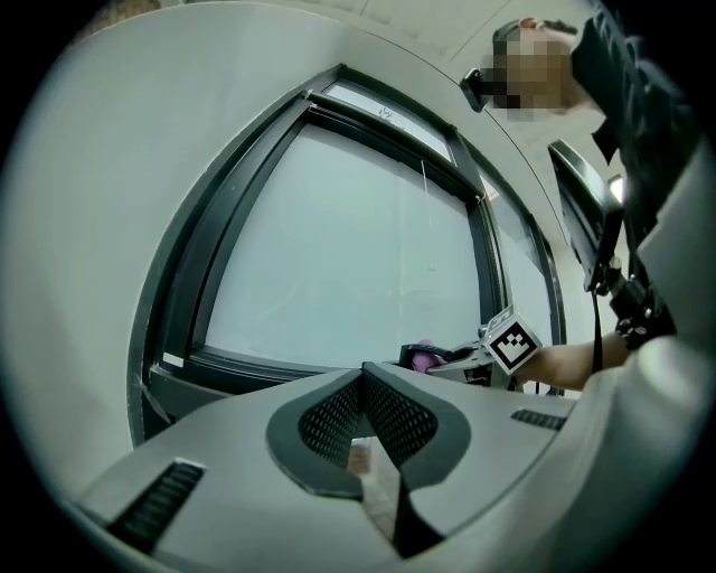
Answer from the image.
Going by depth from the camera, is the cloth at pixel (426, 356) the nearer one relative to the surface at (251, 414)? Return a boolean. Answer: False
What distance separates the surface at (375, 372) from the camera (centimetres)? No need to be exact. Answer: 9 cm
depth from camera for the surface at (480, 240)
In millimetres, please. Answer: 601 mm
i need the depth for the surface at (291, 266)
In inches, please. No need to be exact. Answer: 13 in
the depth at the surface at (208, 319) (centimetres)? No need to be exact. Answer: 24 cm
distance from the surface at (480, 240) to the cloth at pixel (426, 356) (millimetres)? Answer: 581 mm
